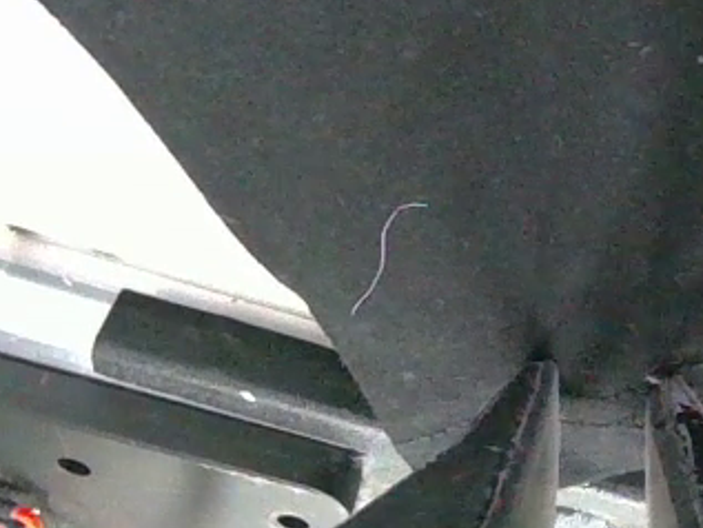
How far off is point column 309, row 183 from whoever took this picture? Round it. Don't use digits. thirteen centimetres
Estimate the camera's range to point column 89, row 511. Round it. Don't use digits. twenty-one centimetres
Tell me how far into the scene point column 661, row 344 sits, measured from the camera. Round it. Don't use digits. thirteen centimetres
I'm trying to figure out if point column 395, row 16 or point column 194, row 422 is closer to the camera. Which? point column 395, row 16
